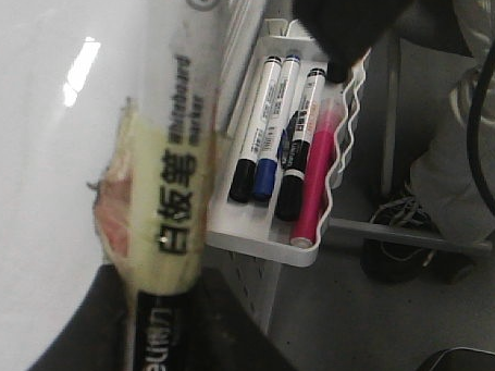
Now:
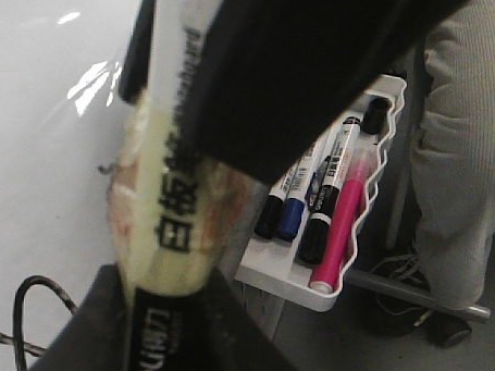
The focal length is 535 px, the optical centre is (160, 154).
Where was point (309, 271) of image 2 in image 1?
[288, 228]
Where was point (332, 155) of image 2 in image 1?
[299, 109]
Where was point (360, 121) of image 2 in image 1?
[324, 71]
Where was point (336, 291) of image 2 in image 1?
[315, 244]
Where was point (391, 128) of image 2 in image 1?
[356, 75]
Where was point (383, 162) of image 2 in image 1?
[354, 109]
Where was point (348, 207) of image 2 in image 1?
[320, 159]
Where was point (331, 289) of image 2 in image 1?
[310, 243]
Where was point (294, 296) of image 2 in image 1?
[275, 255]
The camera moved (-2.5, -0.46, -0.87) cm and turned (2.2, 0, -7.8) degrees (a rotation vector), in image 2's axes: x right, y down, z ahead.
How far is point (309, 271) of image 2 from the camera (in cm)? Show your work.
Match in image 1: (288, 228)
Lens distortion: small
Without the rotation = (288, 228) rotated by (-2.2, 0, 7.8) degrees = (276, 266)
Disparity in x = 276 - 309 = -33 px
Pixels from centre = 276 - 160 = 116 px
Depth = (focal length * move right - pixels from centre * move ahead) / disparity = (535 * (-2.5) - 116 * (-0.87)) / (-33) = (-1337.5 - (-100.92)) / (-33) = -1236.58 / (-33) = 37.5 cm
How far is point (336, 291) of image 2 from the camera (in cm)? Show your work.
Match in image 1: (315, 244)
Lens distortion: small
Without the rotation = (315, 244) rotated by (-2.2, 0, 7.8) degrees = (301, 286)
Disparity in x = 301 - 336 = -35 px
Pixels from centre = 301 - 160 = 141 px
Depth = (focal length * move right - pixels from centre * move ahead) / disparity = (535 * (-2.5) - 141 * (-0.87)) / (-35) = (-1337.5 - (-122.67)) / (-35) = -1214.83 / (-35) = 34.7 cm
